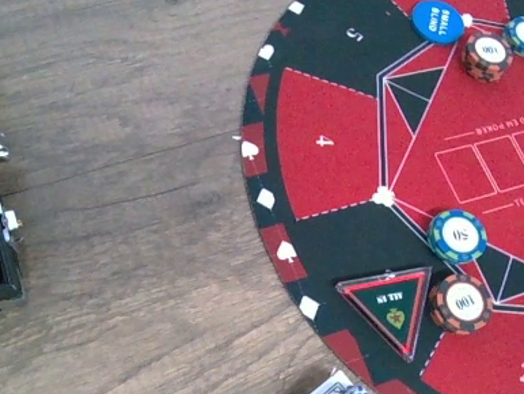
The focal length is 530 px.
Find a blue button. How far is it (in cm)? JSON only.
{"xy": [437, 21], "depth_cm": 46.6}
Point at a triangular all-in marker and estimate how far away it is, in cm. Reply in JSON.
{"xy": [388, 299], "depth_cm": 36.3}
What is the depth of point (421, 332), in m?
0.361
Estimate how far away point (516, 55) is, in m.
0.472
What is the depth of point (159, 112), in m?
0.395
